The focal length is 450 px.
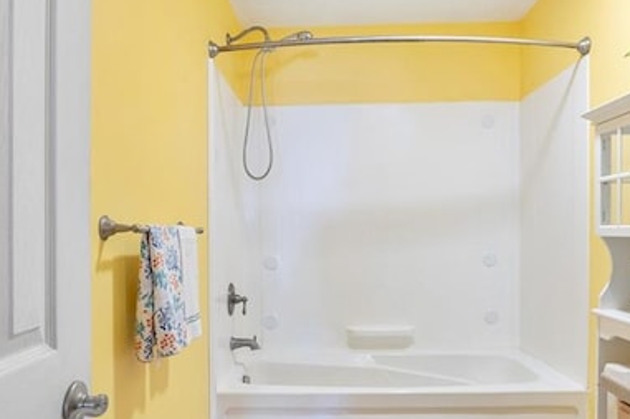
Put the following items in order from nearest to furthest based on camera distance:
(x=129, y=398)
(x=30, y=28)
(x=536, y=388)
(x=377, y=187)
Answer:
(x=30, y=28), (x=129, y=398), (x=536, y=388), (x=377, y=187)

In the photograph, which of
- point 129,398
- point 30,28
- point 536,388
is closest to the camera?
point 30,28

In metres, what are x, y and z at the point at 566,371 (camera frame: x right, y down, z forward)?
(1.27, 0.83, 2.26)

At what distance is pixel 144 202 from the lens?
1.38 m

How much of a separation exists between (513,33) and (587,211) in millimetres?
1367

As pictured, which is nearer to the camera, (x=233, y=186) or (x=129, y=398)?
(x=129, y=398)

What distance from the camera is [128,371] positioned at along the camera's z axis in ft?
4.12

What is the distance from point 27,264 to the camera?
0.60 m

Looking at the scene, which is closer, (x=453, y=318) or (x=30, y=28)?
(x=30, y=28)

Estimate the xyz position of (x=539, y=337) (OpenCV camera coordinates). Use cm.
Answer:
(129, 73, 256)

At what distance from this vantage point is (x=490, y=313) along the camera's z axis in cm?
288

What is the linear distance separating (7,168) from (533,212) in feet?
8.95

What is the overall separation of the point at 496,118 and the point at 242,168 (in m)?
1.67

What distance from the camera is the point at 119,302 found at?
1.23 metres

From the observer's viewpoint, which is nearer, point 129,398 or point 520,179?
point 129,398

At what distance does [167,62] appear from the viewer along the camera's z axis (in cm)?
163

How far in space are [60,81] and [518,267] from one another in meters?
2.83

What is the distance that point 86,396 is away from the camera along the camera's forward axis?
70cm

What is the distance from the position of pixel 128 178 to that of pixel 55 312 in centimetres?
67

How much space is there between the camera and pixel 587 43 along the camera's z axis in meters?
2.17

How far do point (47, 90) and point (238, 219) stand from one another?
201 centimetres

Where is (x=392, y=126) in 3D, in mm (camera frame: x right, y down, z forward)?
(512, -539, 3024)

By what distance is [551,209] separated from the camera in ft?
8.16
